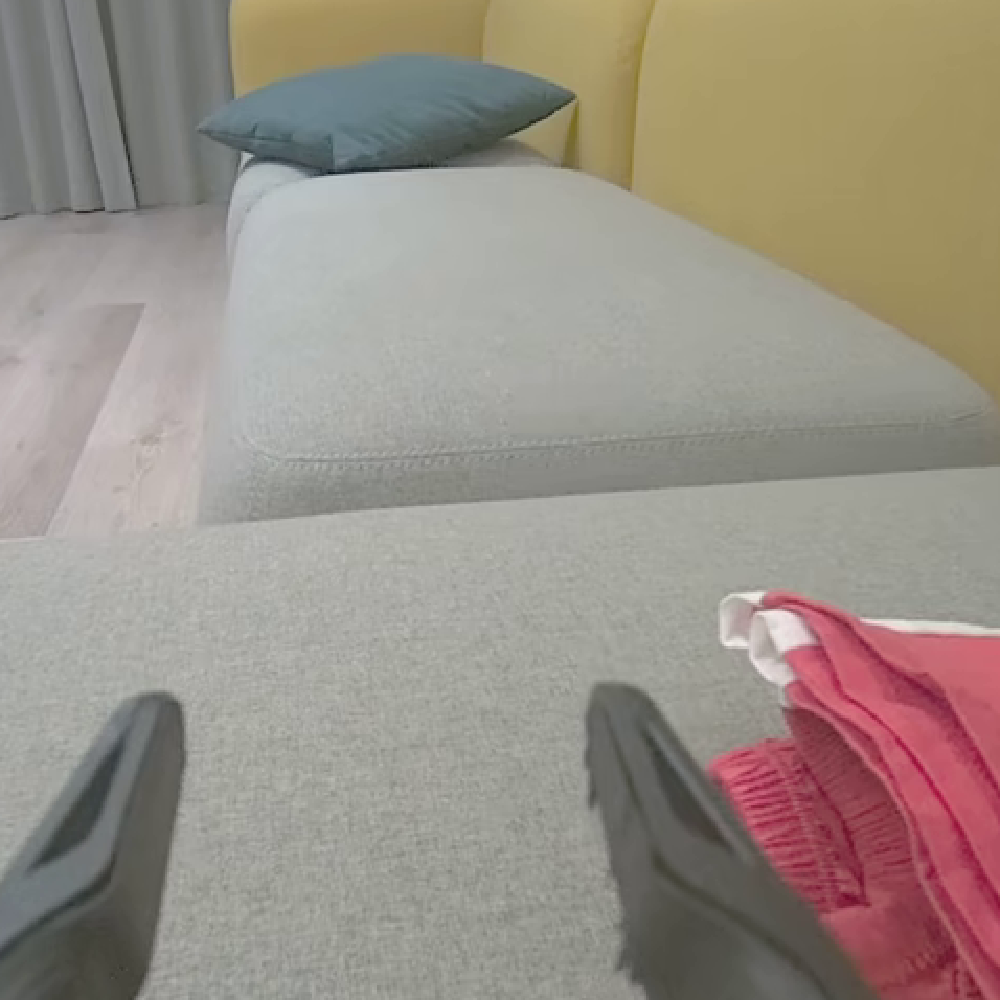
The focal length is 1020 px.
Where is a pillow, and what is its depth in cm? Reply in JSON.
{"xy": [402, 109], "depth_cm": 161.9}
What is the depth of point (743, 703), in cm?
32.4
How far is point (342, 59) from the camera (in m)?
2.621
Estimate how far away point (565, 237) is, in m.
1.038
